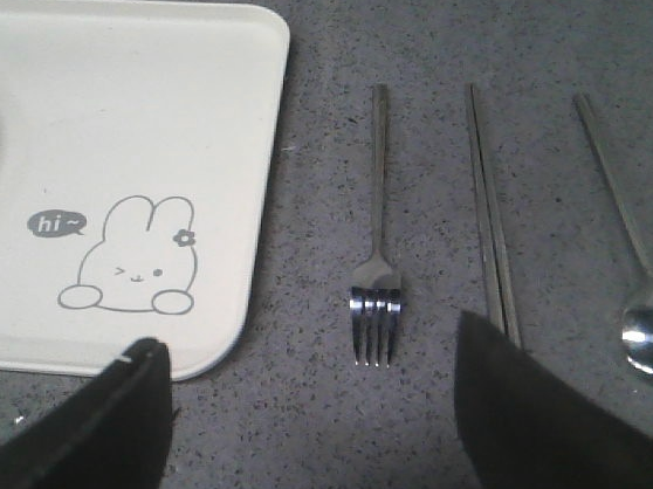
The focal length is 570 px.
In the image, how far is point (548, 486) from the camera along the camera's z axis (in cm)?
8.1

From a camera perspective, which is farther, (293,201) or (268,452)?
(293,201)

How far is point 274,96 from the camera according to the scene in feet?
1.150

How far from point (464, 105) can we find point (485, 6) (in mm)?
103

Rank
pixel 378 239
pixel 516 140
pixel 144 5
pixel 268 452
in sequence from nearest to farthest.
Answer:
1. pixel 268 452
2. pixel 378 239
3. pixel 516 140
4. pixel 144 5

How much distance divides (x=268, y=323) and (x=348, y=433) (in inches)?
2.48

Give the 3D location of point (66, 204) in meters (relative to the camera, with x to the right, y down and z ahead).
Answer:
(-0.145, -0.022, 0.316)

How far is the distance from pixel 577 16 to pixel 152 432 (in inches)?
16.16

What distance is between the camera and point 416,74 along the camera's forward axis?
37.4 cm

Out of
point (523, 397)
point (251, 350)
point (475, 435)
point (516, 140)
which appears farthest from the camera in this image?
point (516, 140)

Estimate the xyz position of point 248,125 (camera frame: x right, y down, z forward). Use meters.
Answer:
(-0.048, -0.073, 0.347)

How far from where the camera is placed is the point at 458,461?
249 millimetres

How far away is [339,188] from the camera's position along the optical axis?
32.4cm

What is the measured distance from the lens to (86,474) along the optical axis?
0.077 meters

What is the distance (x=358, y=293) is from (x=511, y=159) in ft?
0.413

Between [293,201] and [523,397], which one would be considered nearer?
[523,397]

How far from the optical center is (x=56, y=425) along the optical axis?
3.20 inches

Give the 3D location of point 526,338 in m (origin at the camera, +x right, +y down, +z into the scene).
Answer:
(0.093, 0.044, 0.278)

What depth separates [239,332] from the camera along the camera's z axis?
26.6 cm

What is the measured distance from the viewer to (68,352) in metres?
0.271

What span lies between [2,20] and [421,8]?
0.984 ft

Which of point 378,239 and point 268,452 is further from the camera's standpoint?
point 378,239

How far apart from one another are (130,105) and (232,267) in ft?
0.455
